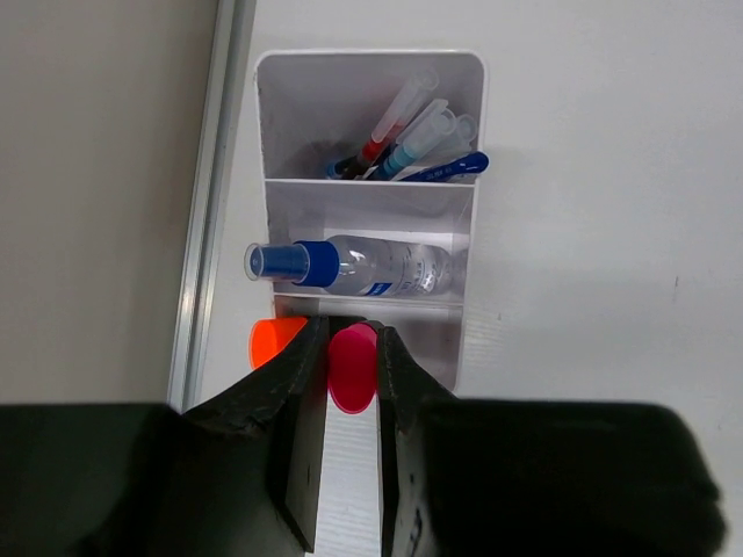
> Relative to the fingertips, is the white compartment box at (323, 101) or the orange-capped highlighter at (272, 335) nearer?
Of the orange-capped highlighter at (272, 335) and the white compartment box at (323, 101), the fingertips are closer to the orange-capped highlighter.
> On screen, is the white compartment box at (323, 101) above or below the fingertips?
The white compartment box at (323, 101) appears above the fingertips in the shot.
